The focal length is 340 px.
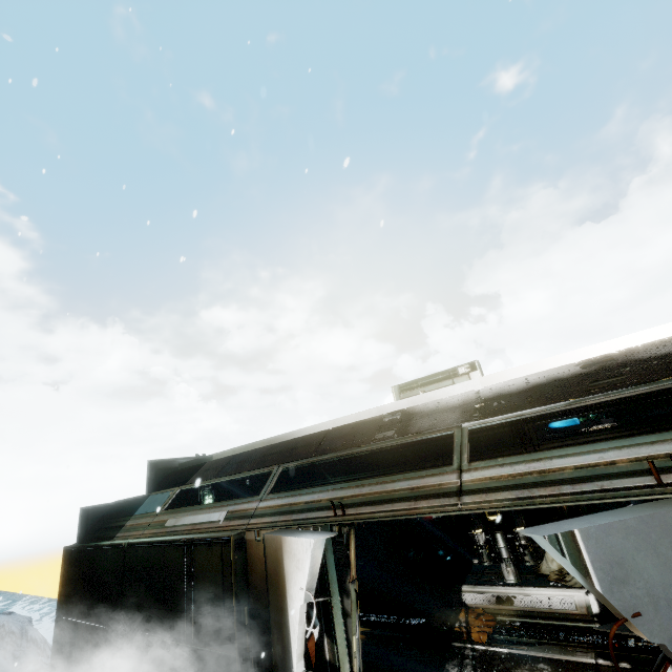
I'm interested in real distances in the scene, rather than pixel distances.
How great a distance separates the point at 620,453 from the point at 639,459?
15 cm

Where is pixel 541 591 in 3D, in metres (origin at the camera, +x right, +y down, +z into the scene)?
(4.83, 6.02, 7.91)

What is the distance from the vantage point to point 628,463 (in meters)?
3.06

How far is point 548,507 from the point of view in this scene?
32.1 ft

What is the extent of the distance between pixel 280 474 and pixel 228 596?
28.4 ft

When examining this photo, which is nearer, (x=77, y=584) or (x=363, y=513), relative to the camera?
(x=363, y=513)

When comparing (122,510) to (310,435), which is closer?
(310,435)

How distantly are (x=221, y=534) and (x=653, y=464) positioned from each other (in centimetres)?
560

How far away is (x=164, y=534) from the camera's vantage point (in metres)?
6.80

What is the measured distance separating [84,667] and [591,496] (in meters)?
10.2

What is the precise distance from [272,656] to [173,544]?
288cm

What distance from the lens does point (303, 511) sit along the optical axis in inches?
197

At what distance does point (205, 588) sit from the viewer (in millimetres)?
5348

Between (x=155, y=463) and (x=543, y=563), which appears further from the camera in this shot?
(x=155, y=463)

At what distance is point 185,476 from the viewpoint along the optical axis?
34.6 ft

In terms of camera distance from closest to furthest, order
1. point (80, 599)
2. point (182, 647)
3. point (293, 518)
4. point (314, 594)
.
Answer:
1. point (314, 594)
2. point (293, 518)
3. point (182, 647)
4. point (80, 599)

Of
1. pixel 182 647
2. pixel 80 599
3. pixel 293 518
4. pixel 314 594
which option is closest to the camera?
pixel 314 594

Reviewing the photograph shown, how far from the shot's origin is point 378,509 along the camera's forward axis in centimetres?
424

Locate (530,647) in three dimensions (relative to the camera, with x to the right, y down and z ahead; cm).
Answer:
(376, 602, 649)

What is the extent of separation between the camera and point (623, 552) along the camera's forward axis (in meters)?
2.20

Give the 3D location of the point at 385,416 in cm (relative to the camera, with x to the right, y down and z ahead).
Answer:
(108, 174, 727)

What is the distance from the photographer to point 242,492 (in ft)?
44.5

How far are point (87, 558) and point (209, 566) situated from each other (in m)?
4.94
